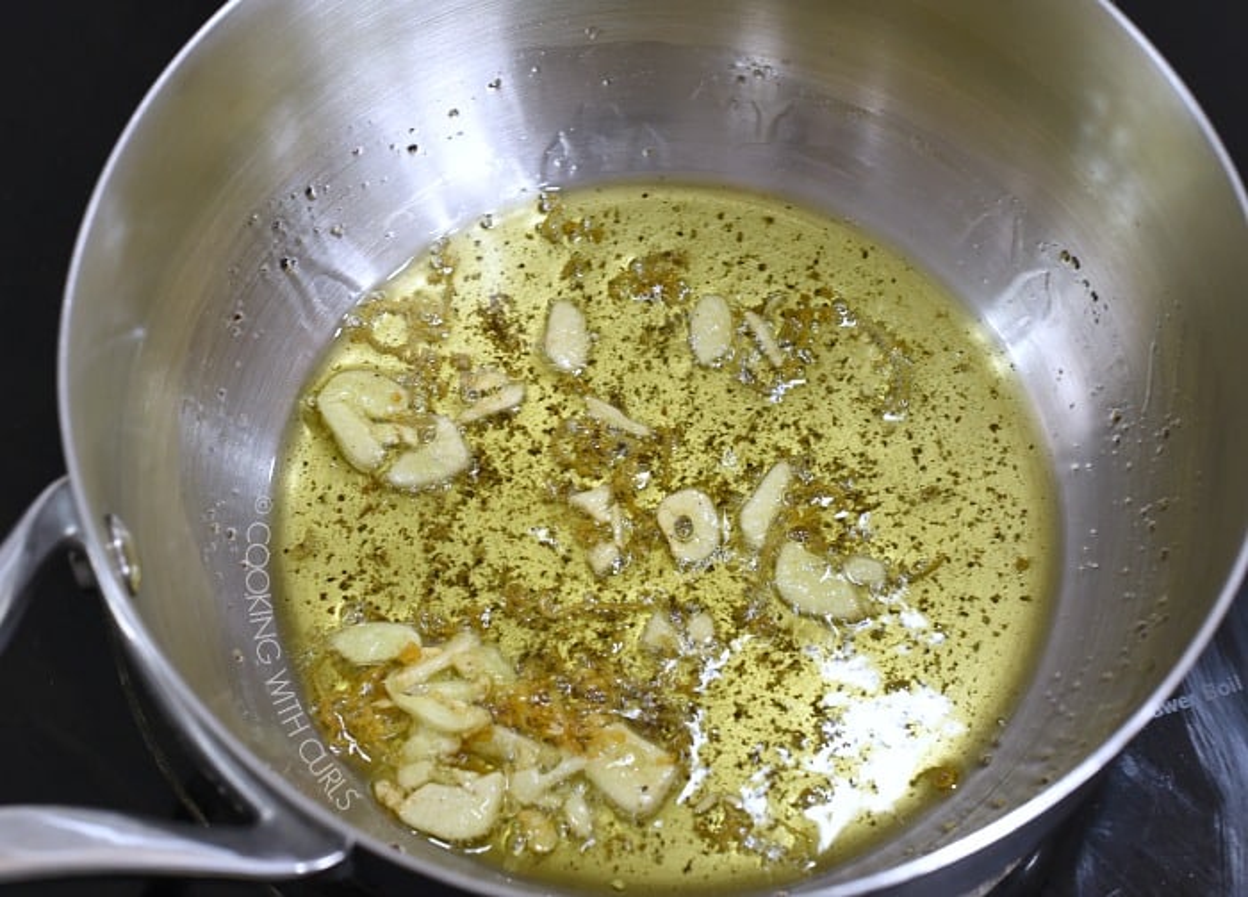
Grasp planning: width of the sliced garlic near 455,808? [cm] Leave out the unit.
1.1
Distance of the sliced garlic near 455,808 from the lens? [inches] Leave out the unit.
15.2
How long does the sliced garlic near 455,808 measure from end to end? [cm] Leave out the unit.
2.0
